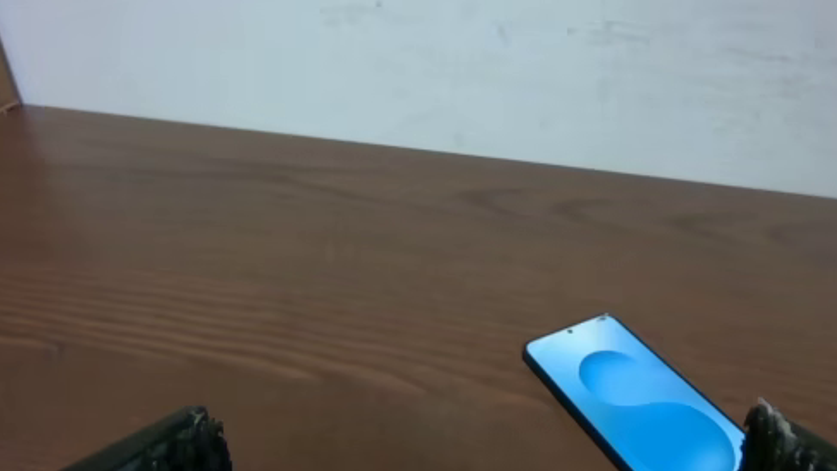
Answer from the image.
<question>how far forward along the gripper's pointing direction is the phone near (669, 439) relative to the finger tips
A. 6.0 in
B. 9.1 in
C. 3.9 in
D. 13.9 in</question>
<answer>A</answer>
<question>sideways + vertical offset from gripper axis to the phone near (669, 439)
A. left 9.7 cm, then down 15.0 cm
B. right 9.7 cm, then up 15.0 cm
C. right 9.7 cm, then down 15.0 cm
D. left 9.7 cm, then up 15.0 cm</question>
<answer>C</answer>
